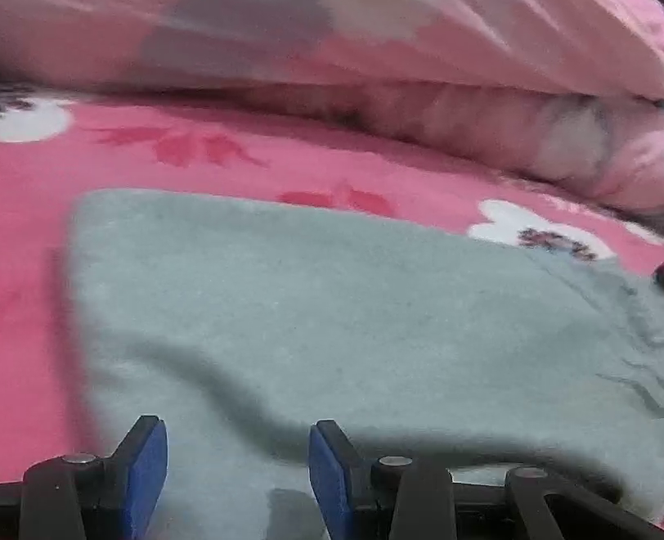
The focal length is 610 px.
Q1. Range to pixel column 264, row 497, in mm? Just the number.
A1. 155

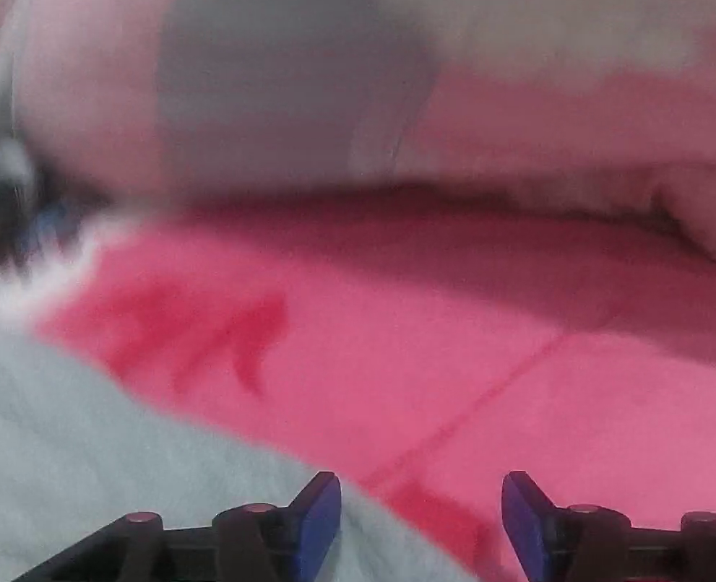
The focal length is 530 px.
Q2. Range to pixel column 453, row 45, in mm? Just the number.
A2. 181

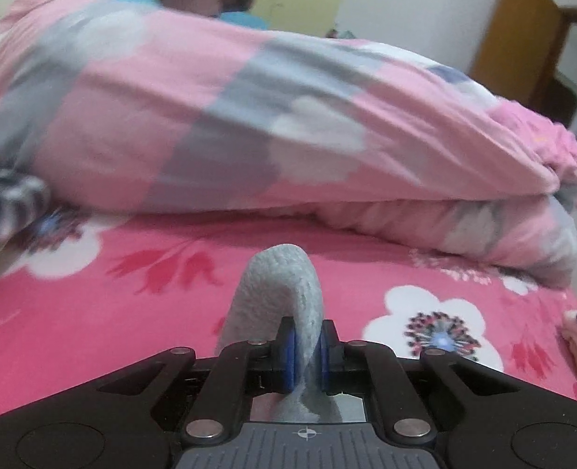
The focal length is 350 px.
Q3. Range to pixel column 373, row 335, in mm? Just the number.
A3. 438

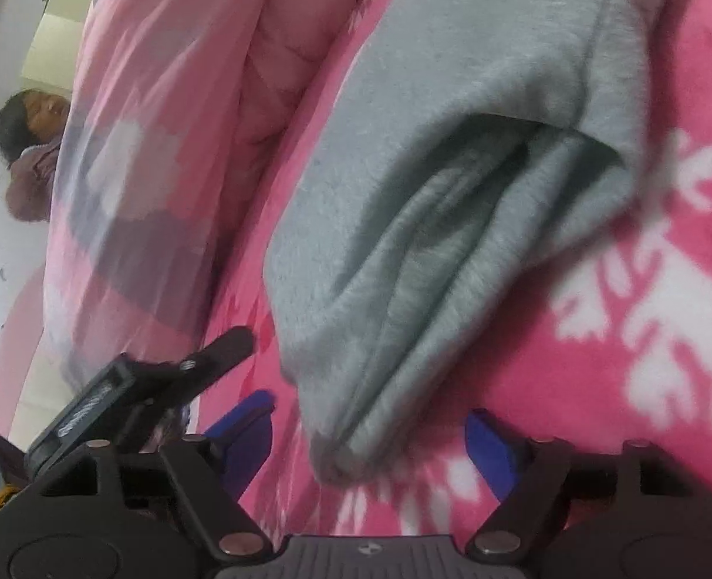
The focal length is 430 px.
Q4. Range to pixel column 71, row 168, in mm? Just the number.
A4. 464

